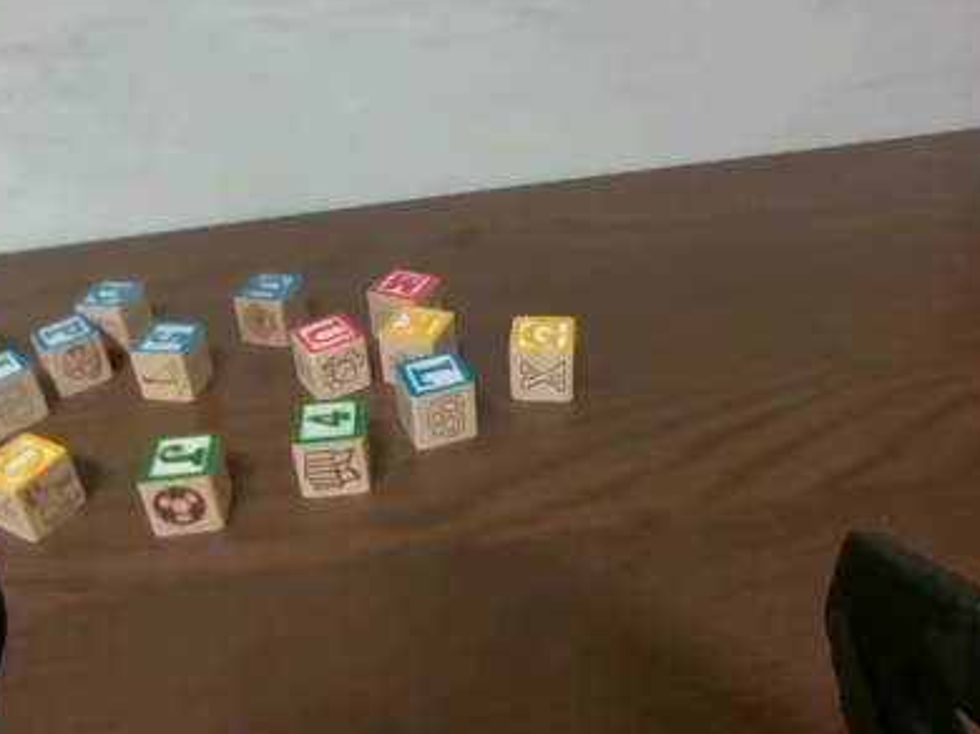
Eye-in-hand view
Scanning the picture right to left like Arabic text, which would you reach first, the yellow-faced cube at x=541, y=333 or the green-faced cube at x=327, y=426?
the yellow-faced cube
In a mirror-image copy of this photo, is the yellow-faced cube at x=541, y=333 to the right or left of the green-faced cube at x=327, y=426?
left
